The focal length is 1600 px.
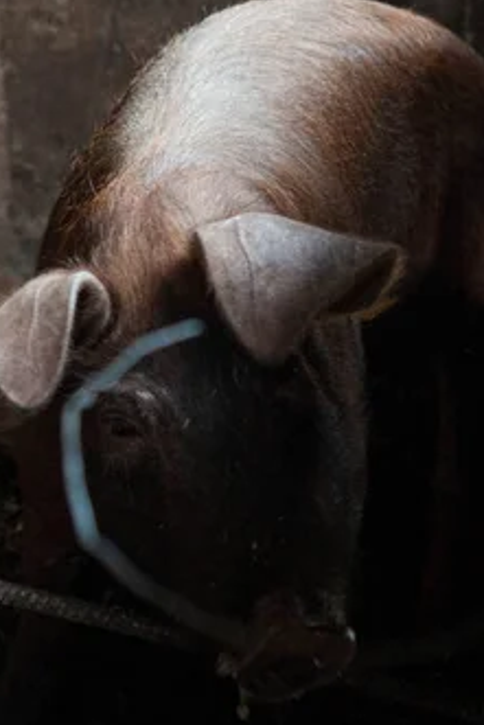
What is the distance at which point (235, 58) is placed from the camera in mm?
3283

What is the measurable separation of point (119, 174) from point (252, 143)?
28cm

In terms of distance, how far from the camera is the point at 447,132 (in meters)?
3.46

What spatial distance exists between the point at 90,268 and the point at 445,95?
1.20 m

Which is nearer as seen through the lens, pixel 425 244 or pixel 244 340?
pixel 244 340

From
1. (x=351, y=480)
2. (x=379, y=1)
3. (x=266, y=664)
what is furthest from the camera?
(x=379, y=1)

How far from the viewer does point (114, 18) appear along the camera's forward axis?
13.7 feet

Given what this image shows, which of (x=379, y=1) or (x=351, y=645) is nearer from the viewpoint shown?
(x=351, y=645)

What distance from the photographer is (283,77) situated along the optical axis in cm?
328

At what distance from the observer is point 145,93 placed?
3.20 metres

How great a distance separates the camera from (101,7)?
417cm

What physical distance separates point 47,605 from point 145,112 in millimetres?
1068

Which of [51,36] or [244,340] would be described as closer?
[244,340]

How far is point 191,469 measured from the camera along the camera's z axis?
7.74 ft

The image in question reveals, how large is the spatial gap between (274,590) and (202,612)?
0.13 meters

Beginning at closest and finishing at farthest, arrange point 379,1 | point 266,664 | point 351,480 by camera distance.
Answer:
point 266,664, point 351,480, point 379,1

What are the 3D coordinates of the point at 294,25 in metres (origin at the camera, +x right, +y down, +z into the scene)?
(0.11, -0.74, 3.47)

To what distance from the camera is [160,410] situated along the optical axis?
238 centimetres

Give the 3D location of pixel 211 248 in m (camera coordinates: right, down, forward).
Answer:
(-0.04, -0.17, 2.34)

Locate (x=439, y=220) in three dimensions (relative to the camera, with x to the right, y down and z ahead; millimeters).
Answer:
(431, -310, 3488)

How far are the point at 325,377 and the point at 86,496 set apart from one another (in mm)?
437

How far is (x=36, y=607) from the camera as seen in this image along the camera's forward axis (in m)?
2.47

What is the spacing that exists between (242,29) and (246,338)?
1.34 metres
